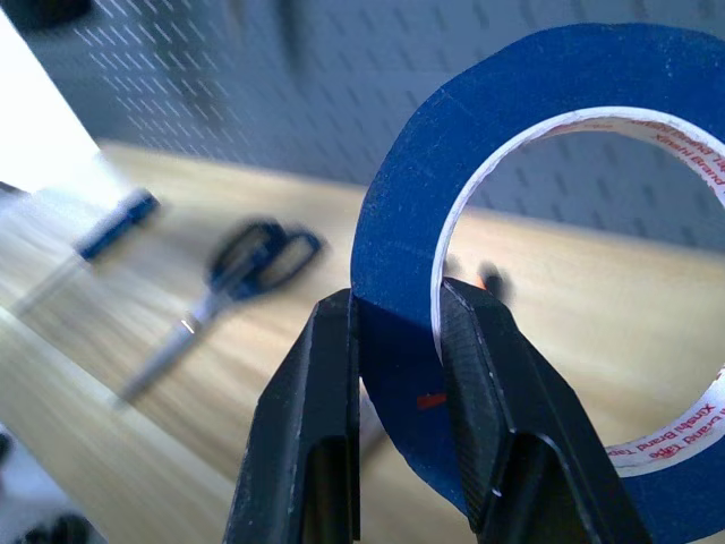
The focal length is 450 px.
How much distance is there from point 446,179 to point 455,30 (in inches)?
8.04

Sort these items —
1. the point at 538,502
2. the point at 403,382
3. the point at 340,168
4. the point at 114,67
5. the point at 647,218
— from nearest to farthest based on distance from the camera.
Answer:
1. the point at 538,502
2. the point at 403,382
3. the point at 647,218
4. the point at 340,168
5. the point at 114,67

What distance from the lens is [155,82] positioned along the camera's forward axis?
481mm

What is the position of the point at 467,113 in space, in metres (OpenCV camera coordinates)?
(0.024, -0.035, 0.098)

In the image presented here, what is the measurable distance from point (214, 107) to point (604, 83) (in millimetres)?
428

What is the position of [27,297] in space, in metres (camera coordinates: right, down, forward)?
(-0.290, 0.023, 0.391)

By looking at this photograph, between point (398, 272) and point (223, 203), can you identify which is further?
point (223, 203)

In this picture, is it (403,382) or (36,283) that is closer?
(403,382)

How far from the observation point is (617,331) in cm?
22.6

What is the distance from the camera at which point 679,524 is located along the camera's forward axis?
0.090 m

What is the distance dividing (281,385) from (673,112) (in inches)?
3.88

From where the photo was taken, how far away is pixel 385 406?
92mm

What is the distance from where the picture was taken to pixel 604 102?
96 millimetres

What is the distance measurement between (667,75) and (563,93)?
0.88 inches

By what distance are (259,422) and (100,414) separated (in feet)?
0.861

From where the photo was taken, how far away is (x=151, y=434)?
25.3 cm

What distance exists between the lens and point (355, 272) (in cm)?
9.7

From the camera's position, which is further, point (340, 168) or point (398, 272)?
point (340, 168)

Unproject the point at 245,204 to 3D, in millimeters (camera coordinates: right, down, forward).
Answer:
(-98, -59, 393)

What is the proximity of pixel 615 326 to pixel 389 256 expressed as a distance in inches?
7.27

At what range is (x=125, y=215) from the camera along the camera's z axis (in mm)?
440

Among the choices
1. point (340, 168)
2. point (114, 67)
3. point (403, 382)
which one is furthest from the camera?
point (114, 67)

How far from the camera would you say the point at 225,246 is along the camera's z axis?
35.9cm
